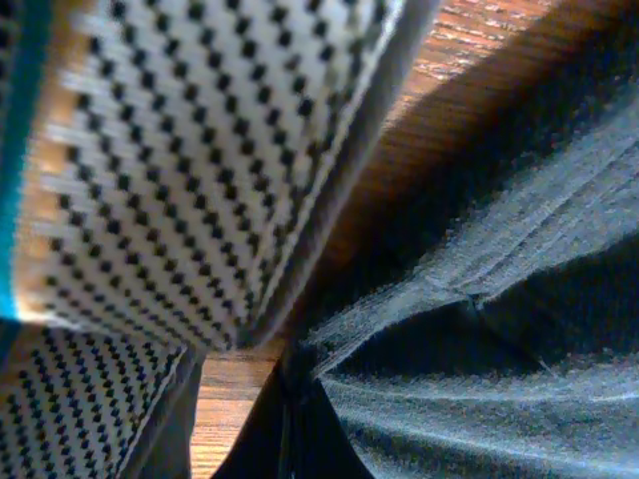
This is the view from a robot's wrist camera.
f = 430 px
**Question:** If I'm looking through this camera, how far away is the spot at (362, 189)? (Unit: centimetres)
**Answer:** 7.5 cm

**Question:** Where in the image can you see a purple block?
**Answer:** No purple block visible

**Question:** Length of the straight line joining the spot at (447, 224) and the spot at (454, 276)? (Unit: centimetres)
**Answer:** 1.3 cm

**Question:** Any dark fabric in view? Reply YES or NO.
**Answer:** YES

